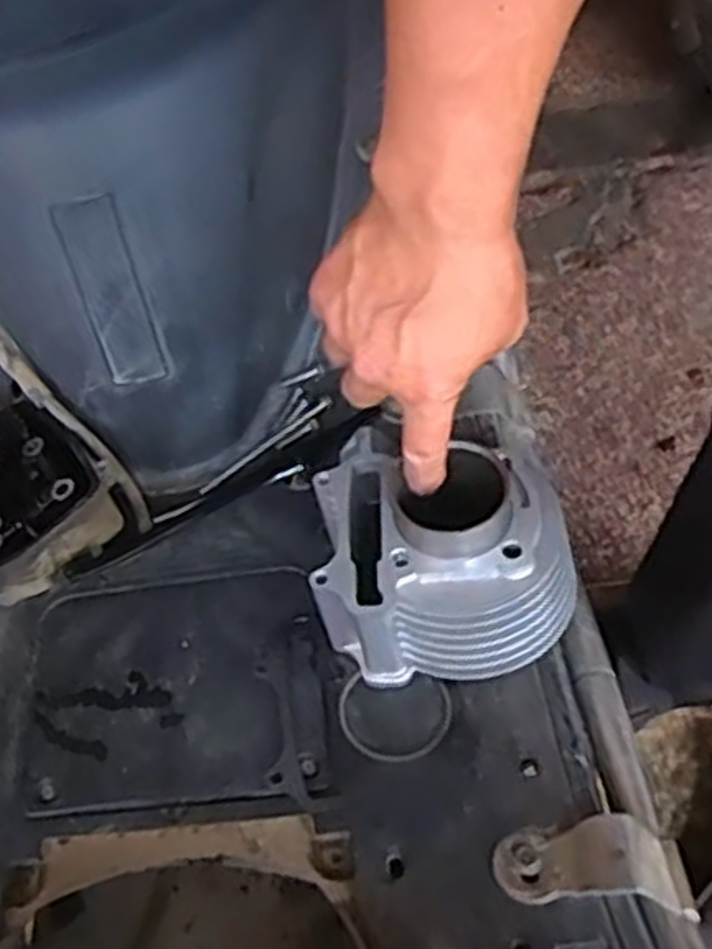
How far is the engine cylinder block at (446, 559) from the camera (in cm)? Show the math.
Edges: (308, 577), (578, 577)
Physical size ≈ 14.0 cm
Size in pixels = 578 - 308 = 270 px
Focal length ≈ 990 px
Distance = focal length · physical size / size in pixels = 990 · 14.0 / 270 = 51.3 cm
